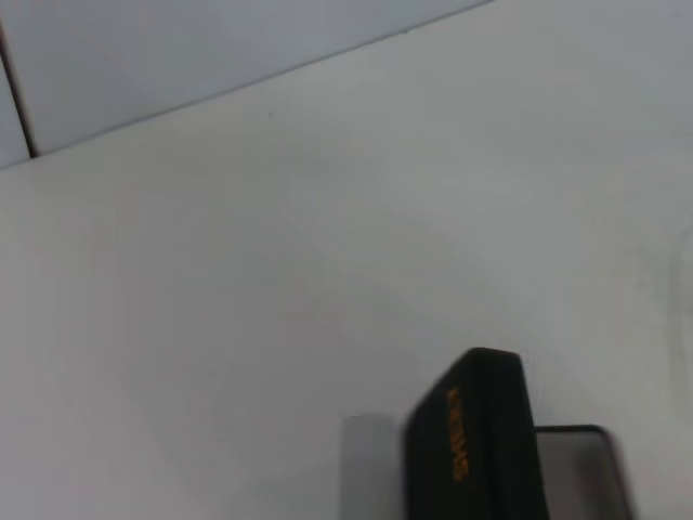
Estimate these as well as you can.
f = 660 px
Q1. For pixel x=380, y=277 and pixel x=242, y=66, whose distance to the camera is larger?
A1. Pixel x=242, y=66

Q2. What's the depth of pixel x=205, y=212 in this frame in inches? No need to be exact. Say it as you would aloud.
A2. Fifteen inches

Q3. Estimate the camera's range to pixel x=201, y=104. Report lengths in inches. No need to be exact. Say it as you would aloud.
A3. Seventeen inches

